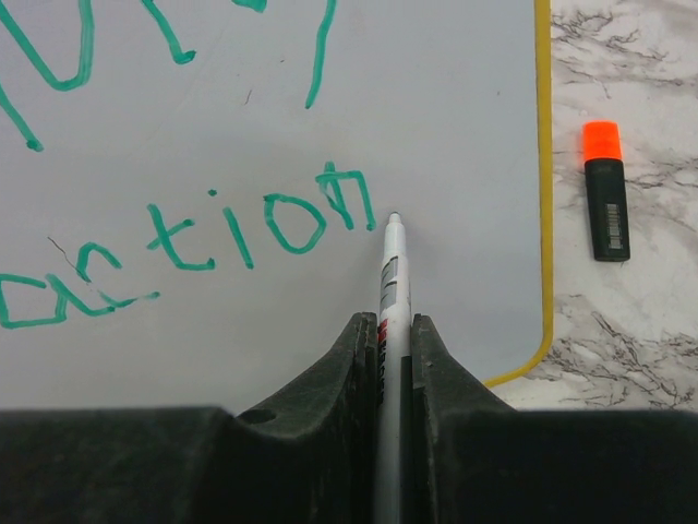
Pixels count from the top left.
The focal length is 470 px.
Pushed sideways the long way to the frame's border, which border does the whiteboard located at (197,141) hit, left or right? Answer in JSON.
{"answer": "right"}
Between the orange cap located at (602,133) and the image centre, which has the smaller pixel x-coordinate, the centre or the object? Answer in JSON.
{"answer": "the centre"}
